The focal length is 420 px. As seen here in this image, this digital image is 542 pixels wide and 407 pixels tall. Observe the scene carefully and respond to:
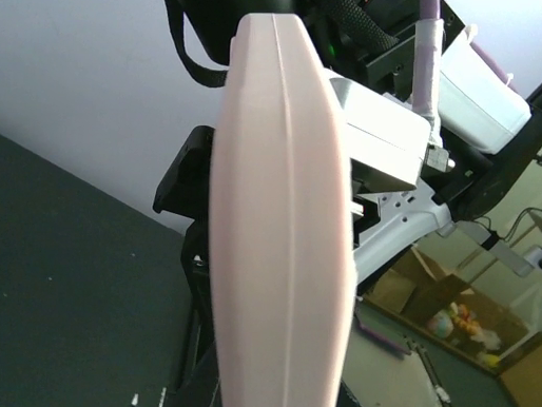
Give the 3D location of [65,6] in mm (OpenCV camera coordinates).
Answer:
(-307, -294, 616)

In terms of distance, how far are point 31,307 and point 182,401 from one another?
447mm

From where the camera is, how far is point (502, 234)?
0.930m

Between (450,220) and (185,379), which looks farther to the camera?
(185,379)

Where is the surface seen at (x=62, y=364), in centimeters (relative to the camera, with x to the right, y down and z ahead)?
(-20.9, 16.1, 40.2)

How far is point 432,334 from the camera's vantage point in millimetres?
3200

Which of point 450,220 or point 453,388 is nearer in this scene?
point 450,220

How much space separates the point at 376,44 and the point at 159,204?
0.140 metres

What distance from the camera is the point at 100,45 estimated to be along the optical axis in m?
0.642

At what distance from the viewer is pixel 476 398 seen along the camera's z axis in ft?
9.243

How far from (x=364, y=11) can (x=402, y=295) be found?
3.046m

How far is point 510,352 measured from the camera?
130.83 inches

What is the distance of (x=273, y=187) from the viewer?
5.5 centimetres

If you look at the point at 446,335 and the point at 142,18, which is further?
the point at 446,335

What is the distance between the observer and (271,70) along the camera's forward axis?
0.068 m

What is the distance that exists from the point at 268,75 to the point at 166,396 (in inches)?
18.21

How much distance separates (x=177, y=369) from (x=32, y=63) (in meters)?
0.521

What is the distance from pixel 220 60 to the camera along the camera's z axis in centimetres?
21.2

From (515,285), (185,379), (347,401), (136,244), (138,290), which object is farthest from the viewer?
(515,285)

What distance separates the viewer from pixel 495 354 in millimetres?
3341

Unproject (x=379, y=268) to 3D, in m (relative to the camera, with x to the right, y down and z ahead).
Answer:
(0.121, 0.073, 0.467)

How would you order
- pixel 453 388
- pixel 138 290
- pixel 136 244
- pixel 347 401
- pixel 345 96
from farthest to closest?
pixel 453 388
pixel 136 244
pixel 138 290
pixel 345 96
pixel 347 401

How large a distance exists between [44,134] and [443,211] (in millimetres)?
635
